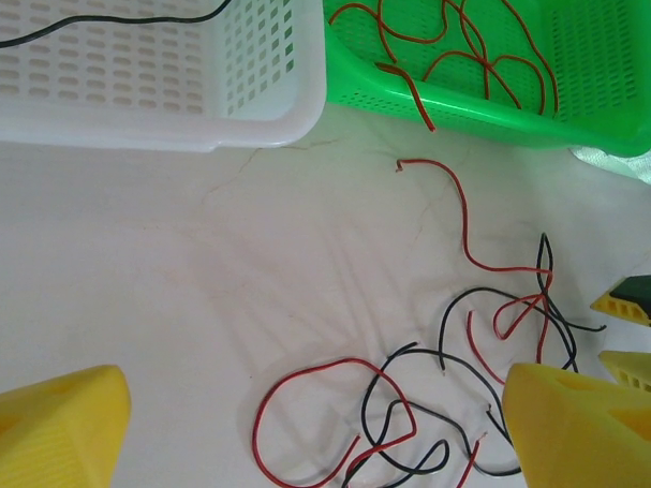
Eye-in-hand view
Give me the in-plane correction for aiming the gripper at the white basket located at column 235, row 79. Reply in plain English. 54mm to the left and 40mm up to line up with the white basket located at column 235, row 79.
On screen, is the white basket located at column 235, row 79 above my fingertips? Yes.
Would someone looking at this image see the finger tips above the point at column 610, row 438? Yes.
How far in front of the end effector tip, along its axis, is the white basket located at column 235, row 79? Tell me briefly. Roughly 237mm ahead of the tips.
